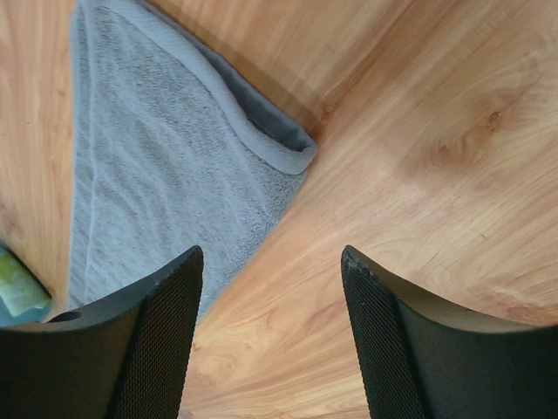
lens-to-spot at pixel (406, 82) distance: 14.2 centimetres.
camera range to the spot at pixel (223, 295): 31.5 centimetres.
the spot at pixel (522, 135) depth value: 13.0 centimetres.
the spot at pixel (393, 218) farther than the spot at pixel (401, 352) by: 9.9 centimetres.
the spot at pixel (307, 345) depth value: 28.6 centimetres.
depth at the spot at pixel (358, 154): 17.1 centimetres.
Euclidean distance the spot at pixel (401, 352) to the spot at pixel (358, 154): 11.0 centimetres.
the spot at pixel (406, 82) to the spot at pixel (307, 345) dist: 22.4 centimetres.
